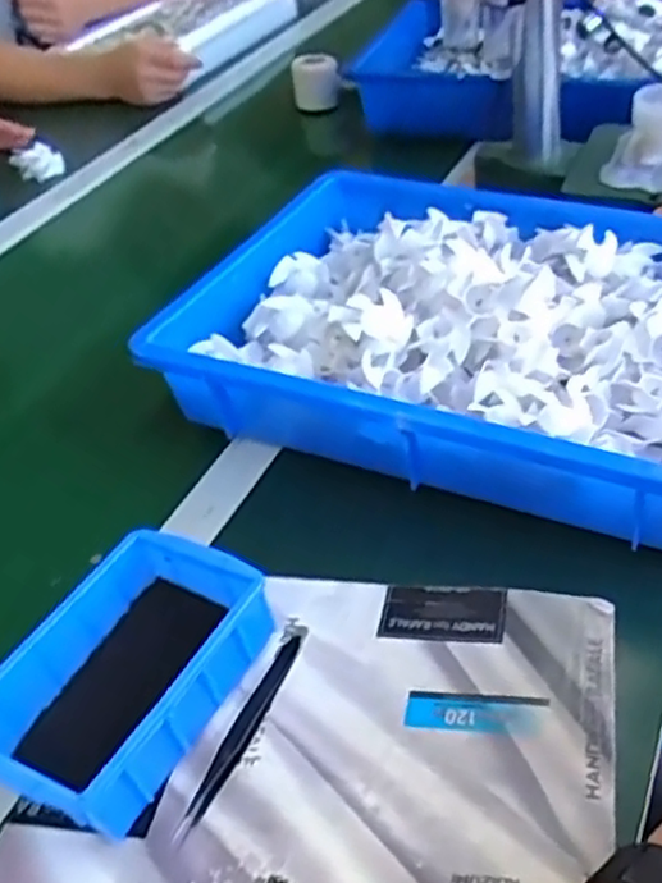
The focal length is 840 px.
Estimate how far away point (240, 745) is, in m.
0.440
